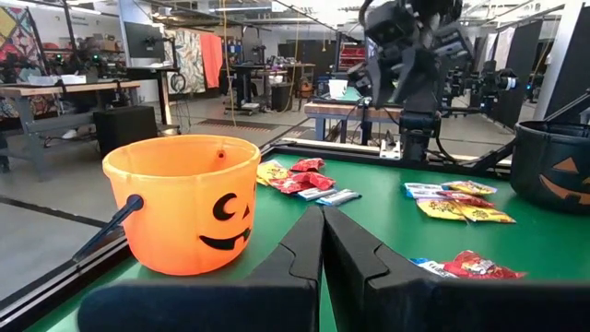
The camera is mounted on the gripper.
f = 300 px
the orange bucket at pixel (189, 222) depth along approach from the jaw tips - 16.6 cm.
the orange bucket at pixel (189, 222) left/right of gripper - Left.
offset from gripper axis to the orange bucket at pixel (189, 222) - Left by 11.9 cm / down by 9.8 cm.
